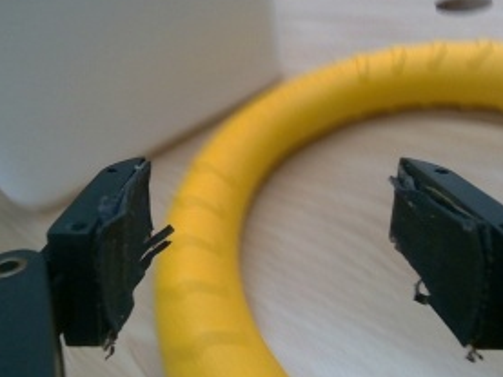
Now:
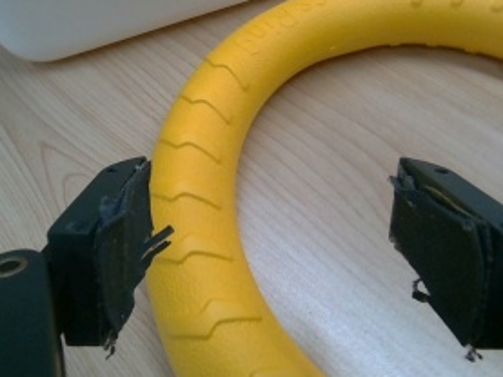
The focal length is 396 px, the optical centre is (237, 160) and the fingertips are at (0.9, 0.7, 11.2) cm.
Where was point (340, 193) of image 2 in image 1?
[345, 257]
